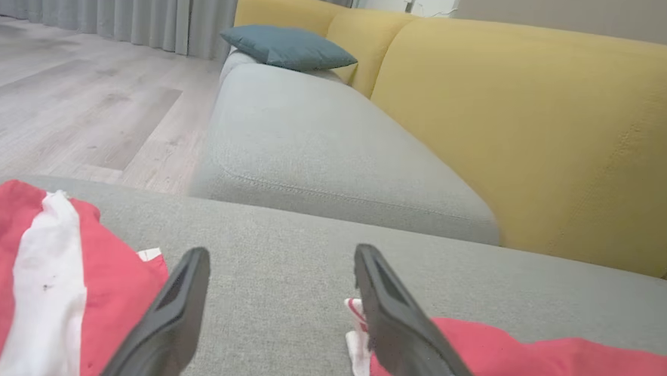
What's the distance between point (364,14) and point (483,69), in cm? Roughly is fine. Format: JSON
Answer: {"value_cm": 126}
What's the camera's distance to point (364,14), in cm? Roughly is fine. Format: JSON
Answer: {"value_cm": 204}
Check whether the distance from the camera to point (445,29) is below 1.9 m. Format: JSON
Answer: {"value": true}
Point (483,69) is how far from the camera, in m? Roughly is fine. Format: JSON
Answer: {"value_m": 0.96}
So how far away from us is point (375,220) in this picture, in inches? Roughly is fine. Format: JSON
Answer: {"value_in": 24}
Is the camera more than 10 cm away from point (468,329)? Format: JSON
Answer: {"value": true}
